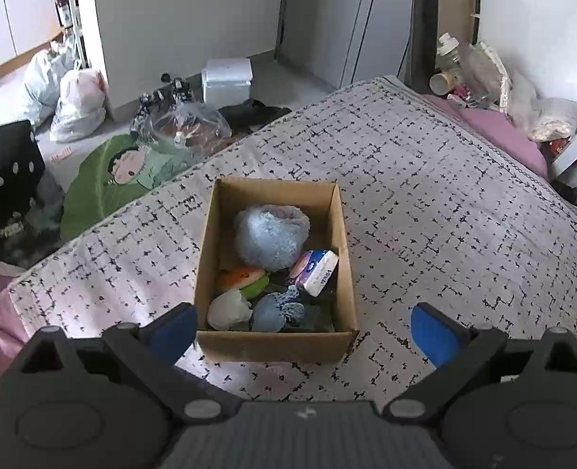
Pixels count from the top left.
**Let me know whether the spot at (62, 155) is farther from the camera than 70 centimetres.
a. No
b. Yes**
b

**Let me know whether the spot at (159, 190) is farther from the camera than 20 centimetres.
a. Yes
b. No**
a

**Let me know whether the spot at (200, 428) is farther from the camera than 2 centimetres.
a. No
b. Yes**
b

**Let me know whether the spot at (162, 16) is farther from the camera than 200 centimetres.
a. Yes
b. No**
b

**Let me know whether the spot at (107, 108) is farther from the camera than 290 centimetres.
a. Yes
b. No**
b

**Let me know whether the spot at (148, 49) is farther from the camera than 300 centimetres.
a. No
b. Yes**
a

